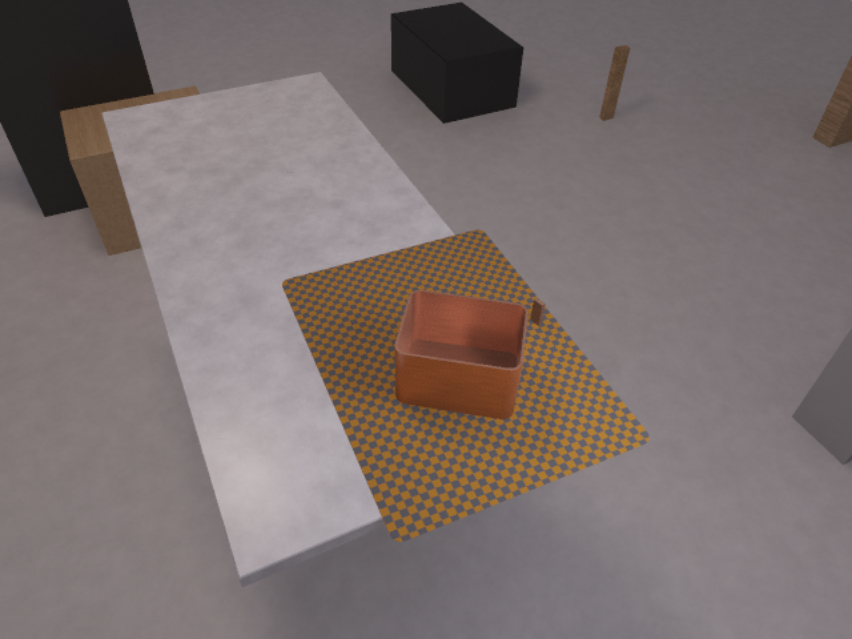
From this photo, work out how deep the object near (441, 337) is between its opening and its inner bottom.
0.117 meters.
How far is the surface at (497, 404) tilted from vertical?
0 deg.
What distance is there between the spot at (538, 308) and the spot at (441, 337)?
0.186 meters.
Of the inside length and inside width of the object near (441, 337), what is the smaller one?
0.140 meters.
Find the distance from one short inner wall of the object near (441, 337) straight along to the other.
0.189 meters.
